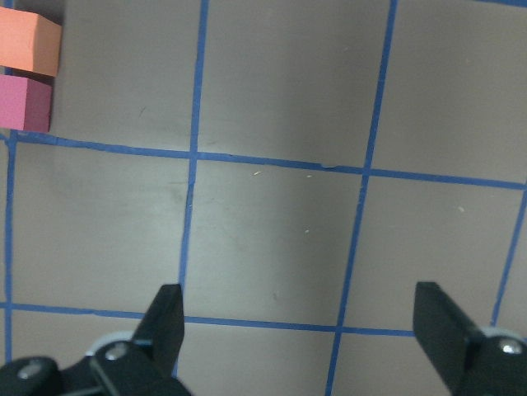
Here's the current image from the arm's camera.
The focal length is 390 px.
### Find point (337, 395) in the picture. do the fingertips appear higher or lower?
Higher.

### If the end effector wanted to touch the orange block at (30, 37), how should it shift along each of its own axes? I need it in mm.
286 left, 157 up and 300 forward

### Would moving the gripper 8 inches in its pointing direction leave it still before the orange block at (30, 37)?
Yep.

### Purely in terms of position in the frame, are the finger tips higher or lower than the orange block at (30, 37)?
Lower.

